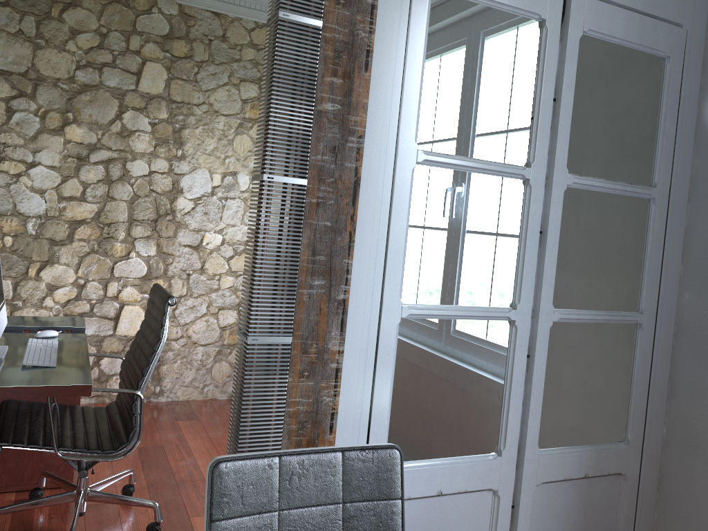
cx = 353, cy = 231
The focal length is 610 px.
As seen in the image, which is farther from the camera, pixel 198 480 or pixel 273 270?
pixel 198 480

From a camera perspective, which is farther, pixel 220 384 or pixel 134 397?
pixel 220 384

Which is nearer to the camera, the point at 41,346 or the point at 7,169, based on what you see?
the point at 41,346

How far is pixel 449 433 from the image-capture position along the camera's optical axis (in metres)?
1.80

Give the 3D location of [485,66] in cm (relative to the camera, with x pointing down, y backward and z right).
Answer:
(-48, -178, 38)

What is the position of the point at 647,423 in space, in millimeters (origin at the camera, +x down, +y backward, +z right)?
(670, -2133, 1023)

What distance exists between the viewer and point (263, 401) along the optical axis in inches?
59.8

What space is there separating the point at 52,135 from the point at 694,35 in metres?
3.61

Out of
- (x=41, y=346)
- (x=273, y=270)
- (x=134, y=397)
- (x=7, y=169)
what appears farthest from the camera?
(x=7, y=169)

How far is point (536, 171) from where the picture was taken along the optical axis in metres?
1.86

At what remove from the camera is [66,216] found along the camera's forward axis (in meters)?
4.01

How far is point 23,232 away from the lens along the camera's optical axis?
392 cm

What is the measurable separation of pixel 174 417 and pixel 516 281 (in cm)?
294

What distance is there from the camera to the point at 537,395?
75.4 inches

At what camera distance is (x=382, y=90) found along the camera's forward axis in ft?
5.34

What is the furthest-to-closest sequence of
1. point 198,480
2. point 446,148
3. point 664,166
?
1. point 198,480
2. point 664,166
3. point 446,148

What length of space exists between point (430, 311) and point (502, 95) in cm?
67

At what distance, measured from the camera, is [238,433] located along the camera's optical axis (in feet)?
4.96

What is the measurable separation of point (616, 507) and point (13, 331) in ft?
8.98

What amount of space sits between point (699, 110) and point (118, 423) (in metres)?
2.57

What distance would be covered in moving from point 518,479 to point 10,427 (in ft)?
6.19

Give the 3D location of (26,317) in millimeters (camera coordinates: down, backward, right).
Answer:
(449, -3205, -1714)

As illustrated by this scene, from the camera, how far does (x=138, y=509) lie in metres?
2.78
